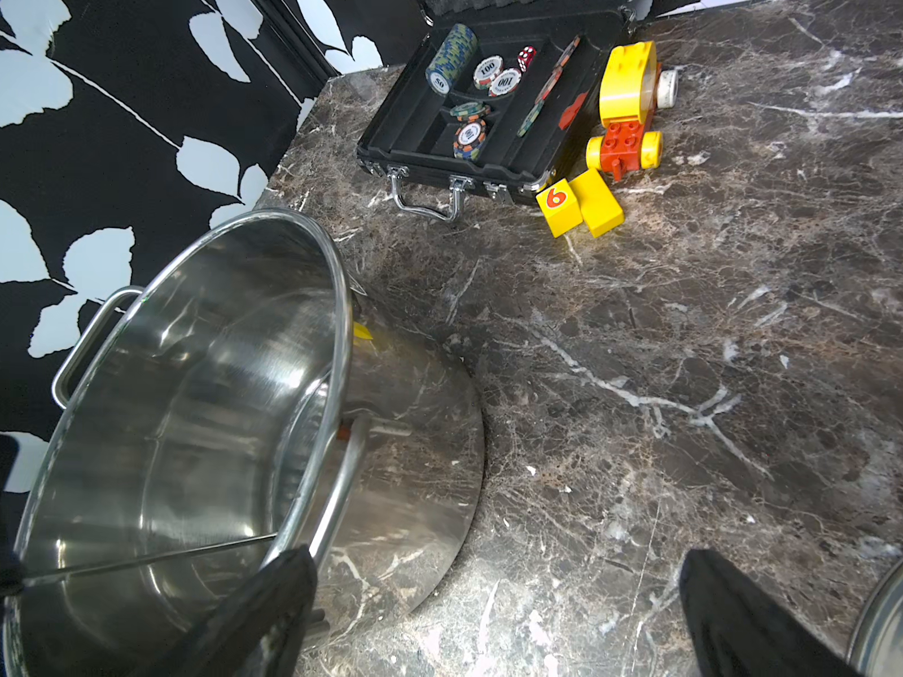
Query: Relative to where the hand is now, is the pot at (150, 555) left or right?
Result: I'd say left.
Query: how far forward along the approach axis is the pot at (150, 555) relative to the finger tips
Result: About 12.0 centimetres.
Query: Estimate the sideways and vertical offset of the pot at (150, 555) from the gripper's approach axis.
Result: It's 25.1 centimetres left and 16.2 centimetres down.
